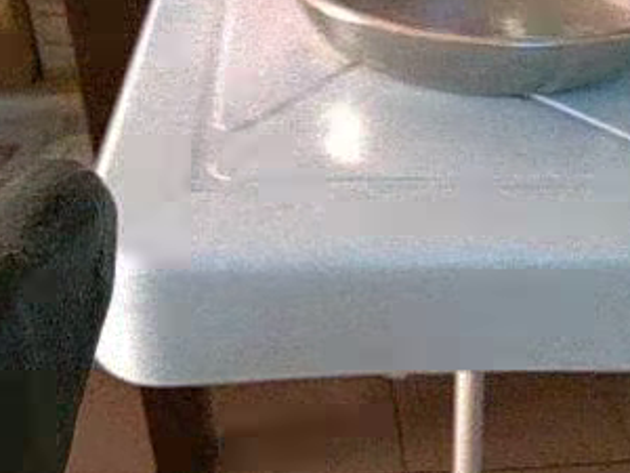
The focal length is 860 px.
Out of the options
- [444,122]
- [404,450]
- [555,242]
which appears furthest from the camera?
[404,450]

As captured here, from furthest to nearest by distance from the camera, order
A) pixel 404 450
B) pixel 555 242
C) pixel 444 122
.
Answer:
pixel 404 450 > pixel 444 122 > pixel 555 242

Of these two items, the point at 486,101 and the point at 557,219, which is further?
the point at 486,101

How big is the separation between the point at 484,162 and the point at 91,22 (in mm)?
442

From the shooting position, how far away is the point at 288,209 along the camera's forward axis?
225mm

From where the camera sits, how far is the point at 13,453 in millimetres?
74

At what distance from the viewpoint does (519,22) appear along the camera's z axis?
0.316m

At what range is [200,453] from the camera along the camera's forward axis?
95.8cm

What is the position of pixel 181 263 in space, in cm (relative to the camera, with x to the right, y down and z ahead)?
(-3.2, 0.6, 20.9)

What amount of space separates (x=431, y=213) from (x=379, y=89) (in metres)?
0.070

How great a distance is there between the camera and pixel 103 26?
0.612m

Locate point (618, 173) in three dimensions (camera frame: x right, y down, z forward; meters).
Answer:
(0.086, -0.018, 0.239)

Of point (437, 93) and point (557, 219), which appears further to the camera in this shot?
point (437, 93)

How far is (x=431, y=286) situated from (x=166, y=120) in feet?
0.330

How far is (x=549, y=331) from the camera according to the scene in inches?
8.74

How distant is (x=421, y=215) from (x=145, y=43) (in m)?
0.138

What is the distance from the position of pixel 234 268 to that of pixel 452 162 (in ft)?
0.243

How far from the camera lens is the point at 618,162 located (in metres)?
0.244

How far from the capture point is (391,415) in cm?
105.9

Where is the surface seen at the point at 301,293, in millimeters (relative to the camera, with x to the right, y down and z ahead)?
(-3, 14, 213)

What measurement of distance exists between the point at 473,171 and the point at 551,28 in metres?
0.102

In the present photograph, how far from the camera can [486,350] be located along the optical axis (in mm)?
225
